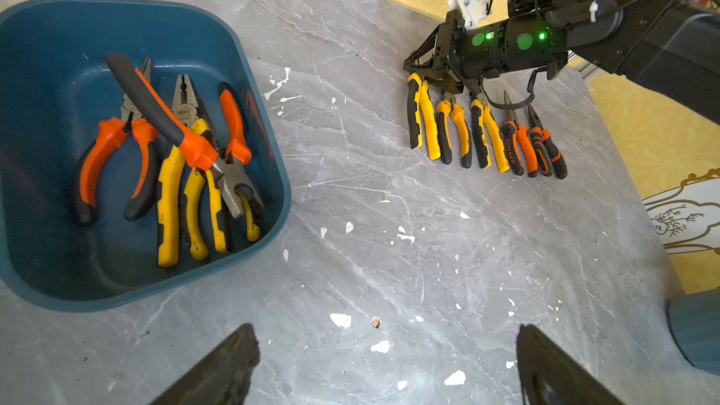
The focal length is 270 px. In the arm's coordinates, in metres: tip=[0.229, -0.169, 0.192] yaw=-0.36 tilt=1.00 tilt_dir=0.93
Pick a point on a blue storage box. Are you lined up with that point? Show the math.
Blue storage box: at (70, 268)
Where the gripper would land if lowered vertically: (306, 336)
Error right in the picture: about -0.177 m
Error up in the picture: about 0.044 m
Picture right, in the arm's axes = (cos(yaw), sin(yaw)) = (cos(-0.36), sin(-0.36)) = (0.936, -0.352)
Picture up, in the arm's axes = (-sin(yaw), cos(yaw)) = (0.352, 0.936)
Move = error right * picture right + error up * picture up = -0.177 * (0.936, -0.352) + 0.044 * (0.352, 0.936) = (-0.150, 0.103) m
New position = tip + move = (0.229, -0.169) + (-0.150, 0.103) = (0.079, -0.066) m
Distance to move = sqrt((-0.150)^2 + 0.103^2) = 0.182 m
Lined up (within 0.02 m)? 0.182 >= 0.02, so no
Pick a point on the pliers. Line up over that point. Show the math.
Pliers: at (200, 153)
Where the gripper would land if lowered vertically: (306, 336)
Error right in the picture: about -0.110 m
Error up in the picture: about 0.127 m
Picture right, in the arm's axes = (cos(yaw), sin(yaw)) = (cos(-0.36), sin(-0.36)) = (0.936, -0.352)
Picture up, in the arm's axes = (-sin(yaw), cos(yaw)) = (0.352, 0.936)
Move = error right * picture right + error up * picture up = -0.110 * (0.936, -0.352) + 0.127 * (0.352, 0.936) = (-0.058, 0.158) m
New position = tip + move = (0.229, -0.169) + (-0.058, 0.158) = (0.171, -0.011) m
Distance to move = sqrt((-0.058)^2 + 0.158^2) = 0.168 m
Lined up before moving (within 0.02 m)? 0.168 >= 0.02, so no
